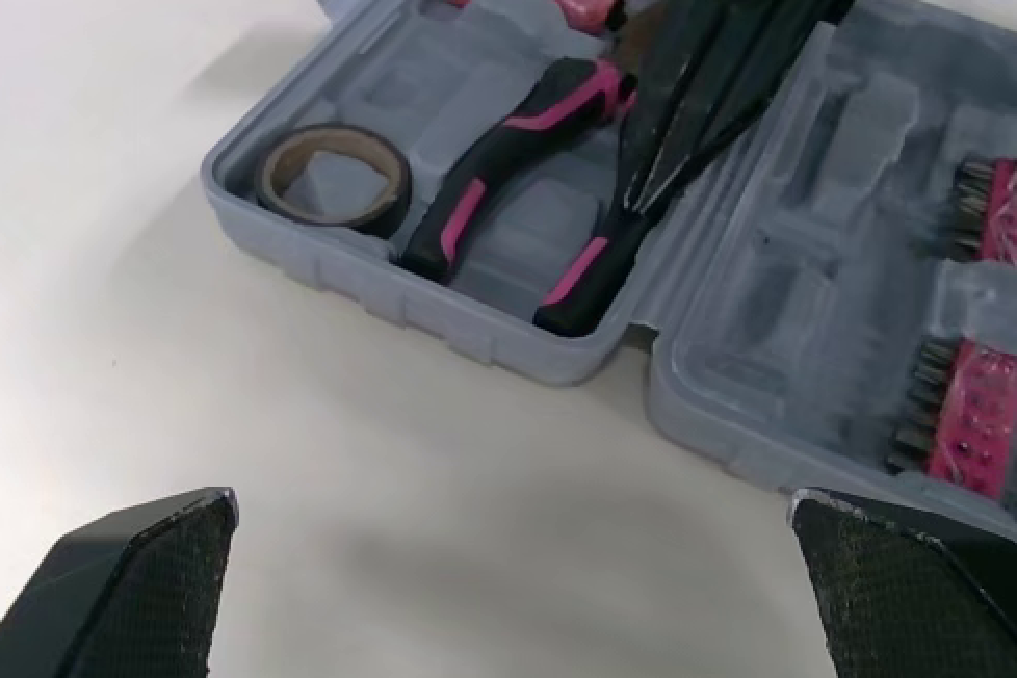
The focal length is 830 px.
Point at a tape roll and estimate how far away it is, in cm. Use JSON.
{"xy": [288, 157], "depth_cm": 23.3}
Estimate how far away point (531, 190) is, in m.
0.239
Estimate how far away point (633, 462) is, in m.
0.203
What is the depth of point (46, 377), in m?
0.210
